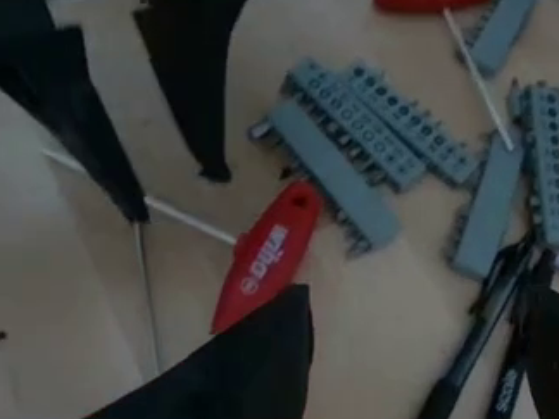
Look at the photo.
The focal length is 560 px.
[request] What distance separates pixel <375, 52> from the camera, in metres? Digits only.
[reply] 0.302
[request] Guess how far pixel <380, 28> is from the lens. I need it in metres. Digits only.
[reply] 0.310
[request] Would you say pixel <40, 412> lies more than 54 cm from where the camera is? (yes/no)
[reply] No
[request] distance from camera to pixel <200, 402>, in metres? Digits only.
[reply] 0.064
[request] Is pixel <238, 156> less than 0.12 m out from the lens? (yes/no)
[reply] No
